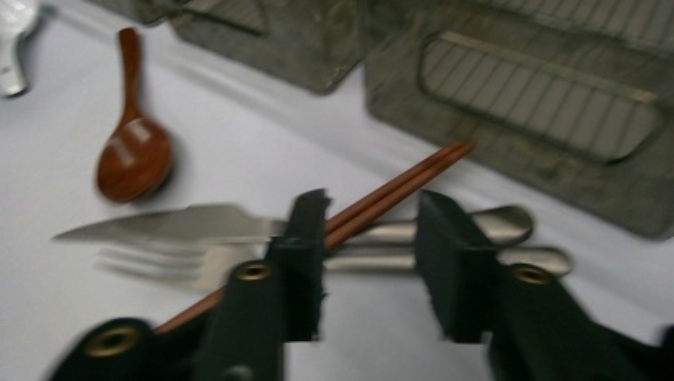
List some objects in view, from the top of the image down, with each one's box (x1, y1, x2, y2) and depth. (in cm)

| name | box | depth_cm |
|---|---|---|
| gray metal wire basket | [366, 0, 674, 238] | 11.9 |
| gray metal wire basket | [170, 0, 362, 94] | 18.2 |
| brown wooden spoon | [97, 29, 172, 203] | 18.3 |
| brown wooden chopstick | [154, 143, 474, 333] | 15.1 |
| silver table knife | [54, 203, 534, 246] | 16.7 |
| silver fork | [99, 241, 572, 292] | 15.9 |

